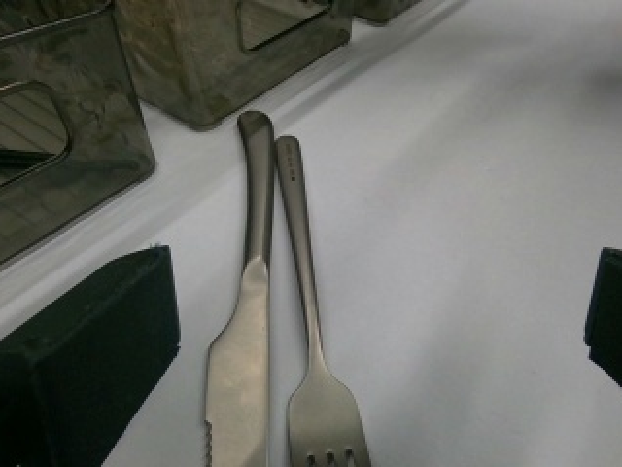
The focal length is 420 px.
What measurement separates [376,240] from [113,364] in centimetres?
13.5

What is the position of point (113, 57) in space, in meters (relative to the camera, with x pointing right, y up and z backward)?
(-0.076, 0.068, -0.168)

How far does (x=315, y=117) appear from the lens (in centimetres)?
24.6

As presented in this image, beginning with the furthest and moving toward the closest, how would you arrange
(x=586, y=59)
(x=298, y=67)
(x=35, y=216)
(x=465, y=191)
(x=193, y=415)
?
(x=586, y=59) > (x=298, y=67) > (x=465, y=191) > (x=35, y=216) > (x=193, y=415)

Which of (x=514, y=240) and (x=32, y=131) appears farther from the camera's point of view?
(x=32, y=131)

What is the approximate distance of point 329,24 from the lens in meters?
0.275

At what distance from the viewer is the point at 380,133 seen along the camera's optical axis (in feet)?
0.782

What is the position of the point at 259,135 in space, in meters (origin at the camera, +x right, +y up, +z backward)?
(-0.027, 0.052, -0.226)

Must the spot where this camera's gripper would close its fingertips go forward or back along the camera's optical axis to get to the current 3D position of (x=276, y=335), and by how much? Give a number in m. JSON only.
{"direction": "forward", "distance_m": 0.047}

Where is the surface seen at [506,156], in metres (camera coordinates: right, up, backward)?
(0.110, 0.043, -0.229)

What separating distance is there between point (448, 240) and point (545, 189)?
0.227ft

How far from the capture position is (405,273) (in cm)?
17.8

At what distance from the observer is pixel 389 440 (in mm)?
135

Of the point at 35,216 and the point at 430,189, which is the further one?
the point at 430,189

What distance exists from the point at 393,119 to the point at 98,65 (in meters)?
0.154

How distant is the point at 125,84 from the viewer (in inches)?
7.01

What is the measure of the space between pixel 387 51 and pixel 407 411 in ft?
0.822

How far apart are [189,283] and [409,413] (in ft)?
0.318

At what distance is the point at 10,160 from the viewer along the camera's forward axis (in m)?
0.211

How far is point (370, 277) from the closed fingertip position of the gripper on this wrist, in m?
0.065

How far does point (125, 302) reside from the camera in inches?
2.85

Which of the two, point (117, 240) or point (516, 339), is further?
point (117, 240)

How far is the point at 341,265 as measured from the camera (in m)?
0.180

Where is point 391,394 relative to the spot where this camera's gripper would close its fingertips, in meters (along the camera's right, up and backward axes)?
(0.010, -0.048, -0.033)

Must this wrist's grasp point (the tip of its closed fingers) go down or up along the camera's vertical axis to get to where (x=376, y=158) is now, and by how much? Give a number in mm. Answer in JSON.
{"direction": "up", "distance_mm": 48}

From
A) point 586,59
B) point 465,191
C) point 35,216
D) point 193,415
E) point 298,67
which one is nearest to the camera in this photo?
point 193,415

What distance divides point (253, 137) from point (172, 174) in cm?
4.5
